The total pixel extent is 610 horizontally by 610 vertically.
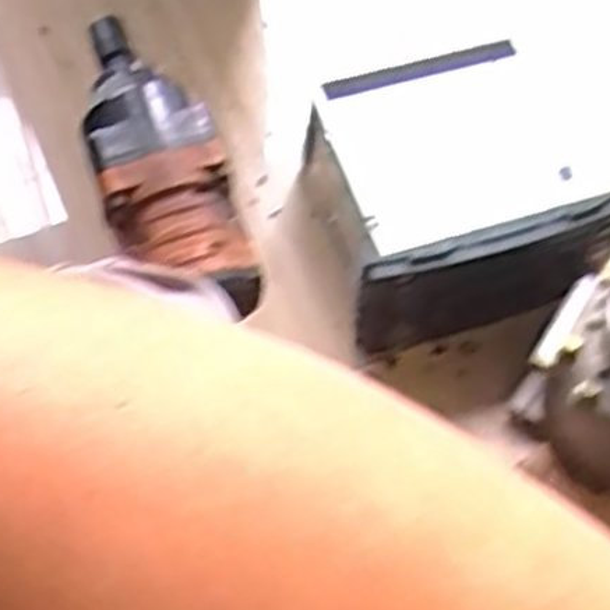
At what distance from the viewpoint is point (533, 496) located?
0.206 m

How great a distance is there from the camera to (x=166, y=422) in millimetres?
178

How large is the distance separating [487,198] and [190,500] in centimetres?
62.8

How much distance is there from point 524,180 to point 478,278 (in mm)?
93

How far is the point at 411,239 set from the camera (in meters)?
0.741

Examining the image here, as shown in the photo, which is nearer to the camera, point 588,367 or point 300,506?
point 300,506

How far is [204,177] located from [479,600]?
1.249 feet

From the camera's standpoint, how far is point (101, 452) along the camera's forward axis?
170 millimetres

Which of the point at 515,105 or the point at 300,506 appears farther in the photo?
the point at 515,105

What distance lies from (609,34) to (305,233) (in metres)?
0.389

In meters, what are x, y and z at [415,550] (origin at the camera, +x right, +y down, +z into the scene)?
(0.020, 0.044, 0.184)

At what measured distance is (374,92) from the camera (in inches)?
30.88

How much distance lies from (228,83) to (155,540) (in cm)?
77.6

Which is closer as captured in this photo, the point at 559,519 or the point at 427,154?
the point at 559,519

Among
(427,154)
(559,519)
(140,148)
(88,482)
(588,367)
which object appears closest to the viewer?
(88,482)

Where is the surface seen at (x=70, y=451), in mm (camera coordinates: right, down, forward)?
(-39, 24, 168)

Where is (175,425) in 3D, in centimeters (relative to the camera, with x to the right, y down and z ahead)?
(-2.3, 2.1, 17.8)

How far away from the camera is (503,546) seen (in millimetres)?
192

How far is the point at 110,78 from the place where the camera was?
0.572 m

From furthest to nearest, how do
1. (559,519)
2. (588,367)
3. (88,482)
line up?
(588,367) > (559,519) > (88,482)

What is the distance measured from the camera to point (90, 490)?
0.550 feet

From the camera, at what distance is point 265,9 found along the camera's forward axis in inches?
38.91

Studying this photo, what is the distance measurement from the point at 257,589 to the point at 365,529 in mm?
22
